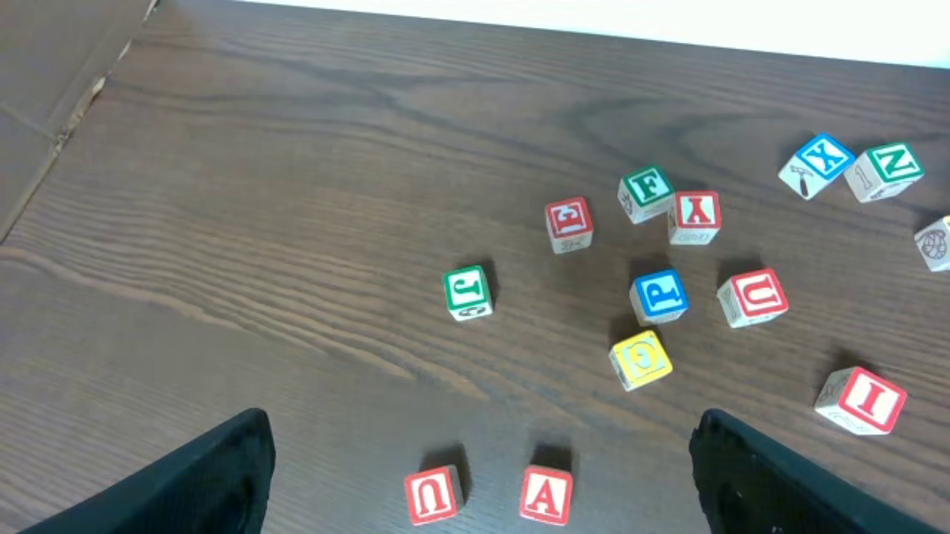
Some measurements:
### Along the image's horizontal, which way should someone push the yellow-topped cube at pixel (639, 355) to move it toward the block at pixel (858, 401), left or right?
Right

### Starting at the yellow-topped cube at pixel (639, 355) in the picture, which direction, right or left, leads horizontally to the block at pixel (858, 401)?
Right

